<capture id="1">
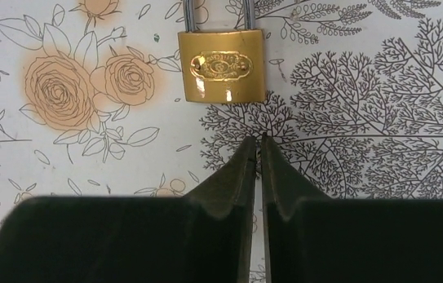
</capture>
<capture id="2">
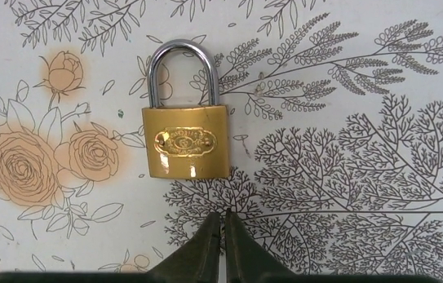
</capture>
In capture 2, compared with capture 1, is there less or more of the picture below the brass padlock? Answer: less
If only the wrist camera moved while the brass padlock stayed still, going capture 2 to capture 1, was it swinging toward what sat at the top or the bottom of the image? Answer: the bottom
